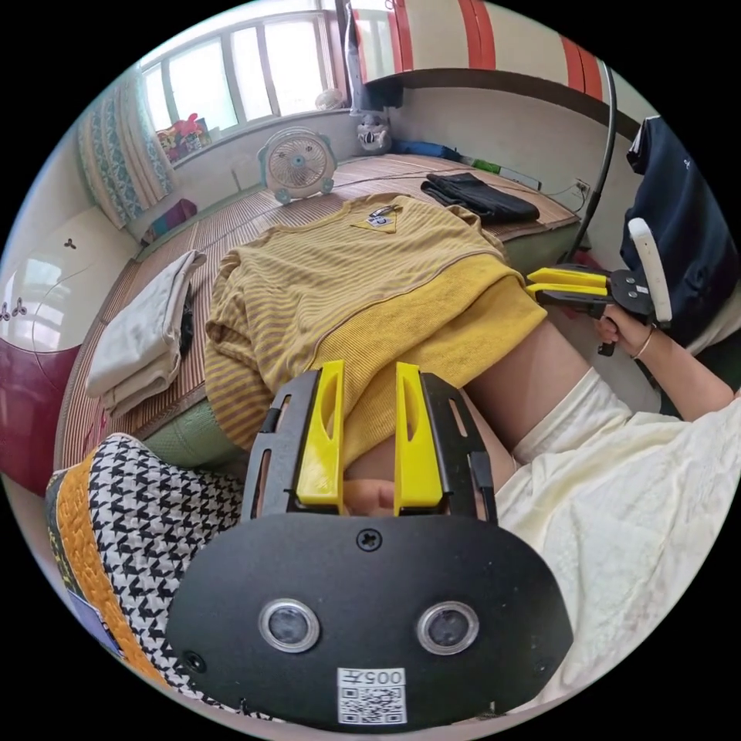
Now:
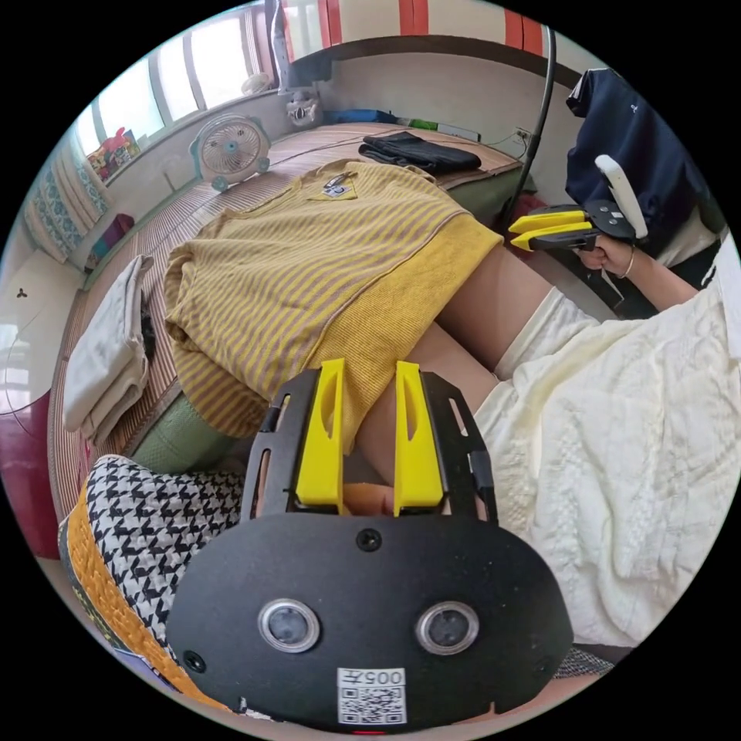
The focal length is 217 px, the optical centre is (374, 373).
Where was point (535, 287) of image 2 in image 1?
[571, 367]
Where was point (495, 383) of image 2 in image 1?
[513, 468]
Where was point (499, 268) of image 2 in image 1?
[537, 342]
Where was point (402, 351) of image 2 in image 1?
hidden
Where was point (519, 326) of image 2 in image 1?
[551, 407]
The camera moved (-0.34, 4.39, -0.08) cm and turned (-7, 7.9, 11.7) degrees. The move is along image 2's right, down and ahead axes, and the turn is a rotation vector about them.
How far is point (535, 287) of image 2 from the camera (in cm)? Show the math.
In image 1: (571, 367)
Lens distortion: too large to triangulate
Estimated depth: about 30.1 cm
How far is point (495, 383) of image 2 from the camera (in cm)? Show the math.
In image 1: (513, 468)
Lens distortion: too large to triangulate
Estimated depth: about 27.6 cm
